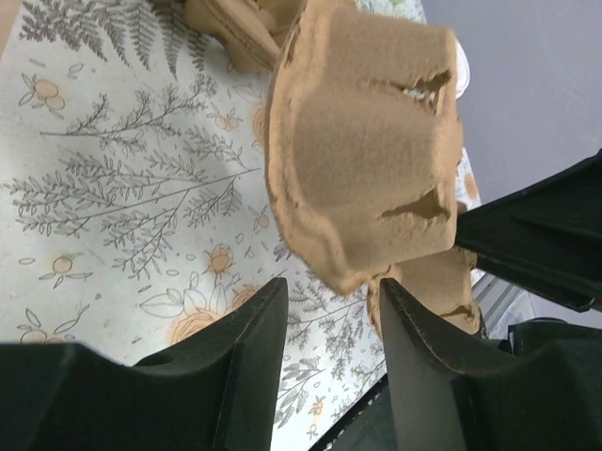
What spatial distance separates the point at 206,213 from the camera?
0.907 ft

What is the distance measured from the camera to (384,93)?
0.13 metres

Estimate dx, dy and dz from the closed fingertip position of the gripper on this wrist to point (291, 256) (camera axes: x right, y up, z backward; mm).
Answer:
(-20, -4, -169)

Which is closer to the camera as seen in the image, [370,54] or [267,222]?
[370,54]

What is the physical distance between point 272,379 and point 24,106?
0.651 ft

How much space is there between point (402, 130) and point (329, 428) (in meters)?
0.27

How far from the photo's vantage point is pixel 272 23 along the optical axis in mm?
325

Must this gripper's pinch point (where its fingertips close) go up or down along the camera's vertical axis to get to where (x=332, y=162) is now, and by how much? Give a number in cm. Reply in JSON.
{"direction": "up", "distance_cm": 3.9}

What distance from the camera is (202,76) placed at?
29.6 centimetres

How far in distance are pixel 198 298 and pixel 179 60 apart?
16.2 cm

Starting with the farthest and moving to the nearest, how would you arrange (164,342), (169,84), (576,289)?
(169,84) → (164,342) → (576,289)

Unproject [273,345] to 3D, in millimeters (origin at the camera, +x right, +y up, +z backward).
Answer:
(-7, -33, -112)

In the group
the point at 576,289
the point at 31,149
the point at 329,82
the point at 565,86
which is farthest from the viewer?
the point at 565,86

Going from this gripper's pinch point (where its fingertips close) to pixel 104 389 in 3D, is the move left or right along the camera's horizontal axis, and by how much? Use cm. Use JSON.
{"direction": "left", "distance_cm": 3.1}

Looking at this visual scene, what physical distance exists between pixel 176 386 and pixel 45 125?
223 millimetres

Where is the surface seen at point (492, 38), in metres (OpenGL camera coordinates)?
(0.295, 0.288, -0.595)

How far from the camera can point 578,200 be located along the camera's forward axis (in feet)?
0.58

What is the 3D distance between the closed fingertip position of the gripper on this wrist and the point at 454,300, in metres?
0.09

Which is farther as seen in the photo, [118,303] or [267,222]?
[267,222]

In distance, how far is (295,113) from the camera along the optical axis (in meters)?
0.12

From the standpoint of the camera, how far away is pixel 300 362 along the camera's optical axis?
304mm

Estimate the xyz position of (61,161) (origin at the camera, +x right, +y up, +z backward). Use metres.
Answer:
(-0.125, 0.034, -0.225)

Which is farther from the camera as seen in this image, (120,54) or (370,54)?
(120,54)

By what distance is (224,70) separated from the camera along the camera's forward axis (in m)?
0.31

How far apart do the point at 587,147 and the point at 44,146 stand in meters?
0.65

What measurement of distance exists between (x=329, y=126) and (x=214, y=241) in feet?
0.57

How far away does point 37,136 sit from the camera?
22.0cm
